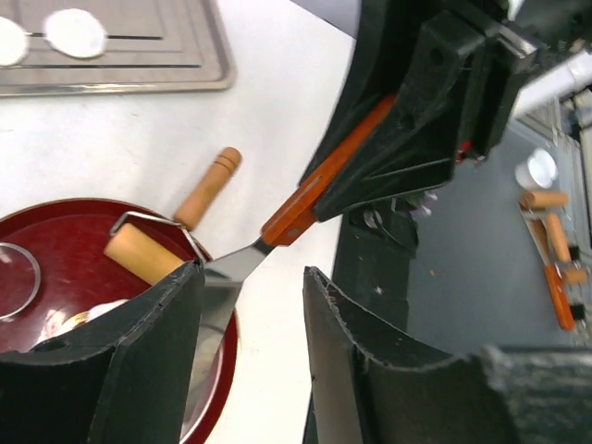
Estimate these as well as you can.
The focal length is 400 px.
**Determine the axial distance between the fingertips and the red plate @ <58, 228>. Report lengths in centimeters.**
18.1 centimeters.

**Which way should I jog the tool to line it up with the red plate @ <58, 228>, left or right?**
Left.

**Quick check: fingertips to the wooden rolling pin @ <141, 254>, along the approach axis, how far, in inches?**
6.2 inches.

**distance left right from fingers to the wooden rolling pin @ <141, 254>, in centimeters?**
Left 12.5 centimeters.

